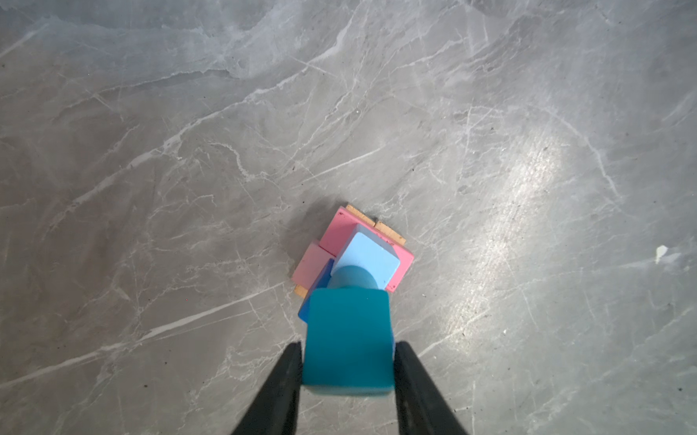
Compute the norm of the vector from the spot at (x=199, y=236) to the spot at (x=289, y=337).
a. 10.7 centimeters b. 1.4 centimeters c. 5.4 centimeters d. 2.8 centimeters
a

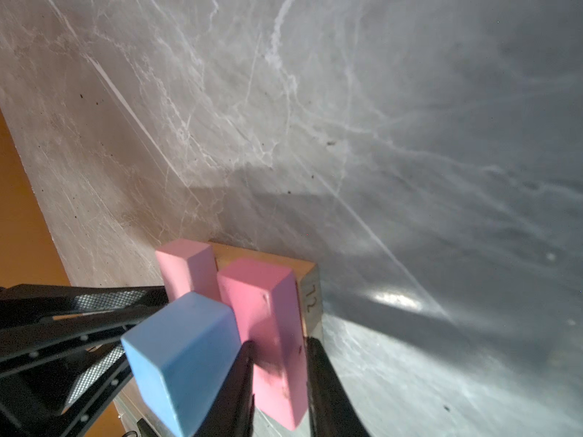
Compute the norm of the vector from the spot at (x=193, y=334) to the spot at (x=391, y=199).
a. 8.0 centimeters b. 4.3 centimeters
a

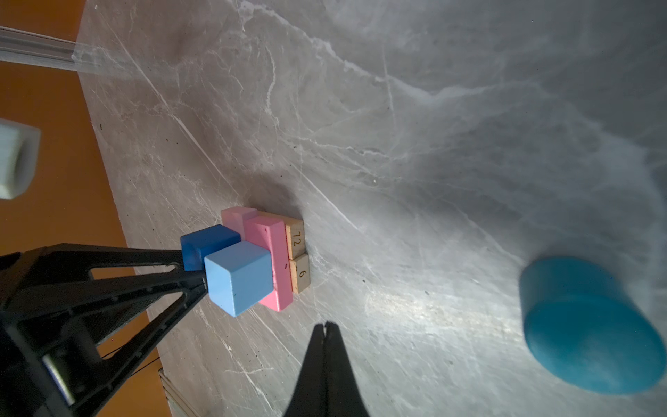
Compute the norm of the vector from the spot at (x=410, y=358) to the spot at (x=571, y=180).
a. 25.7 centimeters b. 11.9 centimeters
b

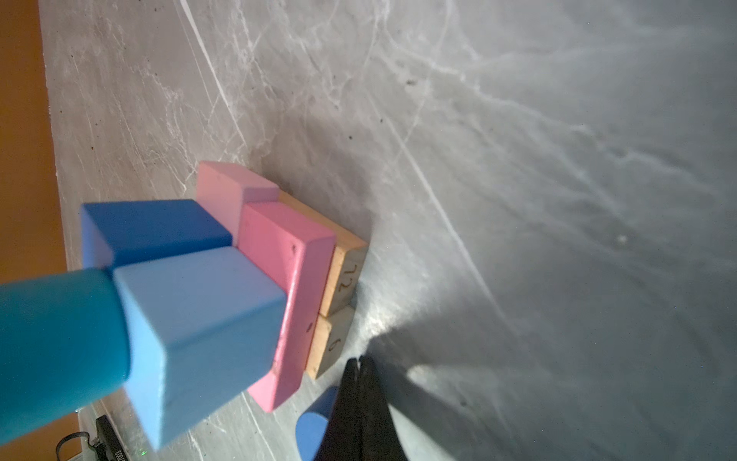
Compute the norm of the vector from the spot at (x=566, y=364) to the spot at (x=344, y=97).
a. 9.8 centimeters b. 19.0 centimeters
a

